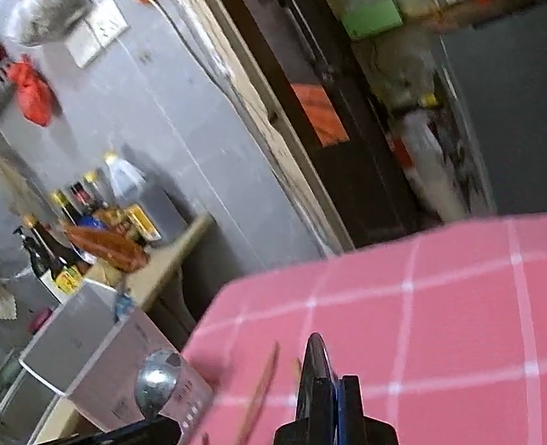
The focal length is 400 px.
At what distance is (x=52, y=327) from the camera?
0.343 meters

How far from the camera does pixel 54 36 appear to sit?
2.379 ft

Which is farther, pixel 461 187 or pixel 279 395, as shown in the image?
pixel 461 187

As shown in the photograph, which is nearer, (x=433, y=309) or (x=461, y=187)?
(x=433, y=309)

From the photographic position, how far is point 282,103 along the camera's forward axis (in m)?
0.801

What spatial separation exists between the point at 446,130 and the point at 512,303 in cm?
146.3

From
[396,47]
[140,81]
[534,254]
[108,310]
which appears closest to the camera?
[534,254]

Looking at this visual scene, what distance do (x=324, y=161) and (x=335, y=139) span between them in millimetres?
722

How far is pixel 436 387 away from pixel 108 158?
814mm

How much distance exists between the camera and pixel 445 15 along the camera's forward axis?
3.317 feet

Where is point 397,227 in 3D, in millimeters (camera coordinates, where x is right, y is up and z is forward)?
(524, -12, 1649)

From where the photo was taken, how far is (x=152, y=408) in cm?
21.6

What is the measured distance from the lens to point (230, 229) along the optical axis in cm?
92.5

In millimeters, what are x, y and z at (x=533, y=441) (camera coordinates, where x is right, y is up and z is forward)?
(149, -122, 168)

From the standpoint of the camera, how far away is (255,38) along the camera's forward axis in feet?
2.531

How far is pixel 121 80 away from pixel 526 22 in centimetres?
94.7

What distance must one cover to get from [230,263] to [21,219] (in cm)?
65.4

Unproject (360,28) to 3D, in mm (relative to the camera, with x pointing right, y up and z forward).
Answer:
(354, 875, 1608)

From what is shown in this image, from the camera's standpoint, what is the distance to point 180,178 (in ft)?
2.927

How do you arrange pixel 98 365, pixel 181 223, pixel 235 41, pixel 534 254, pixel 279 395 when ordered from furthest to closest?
pixel 181 223, pixel 235 41, pixel 279 395, pixel 98 365, pixel 534 254

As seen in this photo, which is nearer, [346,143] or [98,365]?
[98,365]

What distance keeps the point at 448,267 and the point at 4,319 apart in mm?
1021

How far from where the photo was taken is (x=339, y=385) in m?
0.110
